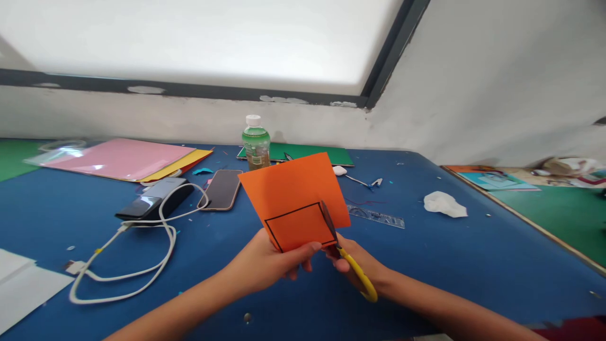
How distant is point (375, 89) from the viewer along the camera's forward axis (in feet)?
1.59

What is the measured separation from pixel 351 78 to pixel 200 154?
1.955 feet

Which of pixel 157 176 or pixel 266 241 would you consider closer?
pixel 266 241

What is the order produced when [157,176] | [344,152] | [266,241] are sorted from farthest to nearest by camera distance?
[344,152], [157,176], [266,241]

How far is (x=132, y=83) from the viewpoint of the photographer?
0.43 meters

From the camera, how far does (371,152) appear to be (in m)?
0.64

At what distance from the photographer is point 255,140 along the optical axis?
12.99 inches

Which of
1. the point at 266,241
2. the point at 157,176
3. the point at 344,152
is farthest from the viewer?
the point at 344,152

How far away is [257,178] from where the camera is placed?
0.534 feet

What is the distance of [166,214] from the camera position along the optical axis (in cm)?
31.4

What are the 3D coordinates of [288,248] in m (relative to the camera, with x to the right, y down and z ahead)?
(-0.009, 0.122, 0.178)

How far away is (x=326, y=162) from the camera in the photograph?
17.4 cm

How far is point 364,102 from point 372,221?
50.7 centimetres

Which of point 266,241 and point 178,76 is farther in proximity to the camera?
point 178,76

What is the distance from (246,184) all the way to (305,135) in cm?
50.9

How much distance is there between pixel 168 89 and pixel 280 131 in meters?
0.37

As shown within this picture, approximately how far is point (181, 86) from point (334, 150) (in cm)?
56.9

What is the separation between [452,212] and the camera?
0.39 m

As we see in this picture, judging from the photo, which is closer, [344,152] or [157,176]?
[157,176]

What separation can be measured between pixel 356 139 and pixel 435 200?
0.39 m

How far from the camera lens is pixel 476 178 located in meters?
0.80

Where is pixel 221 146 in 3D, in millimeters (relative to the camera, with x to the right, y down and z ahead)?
(-289, -129, 579)

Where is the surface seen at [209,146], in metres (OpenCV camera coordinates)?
(-0.331, -0.127, 0.570)
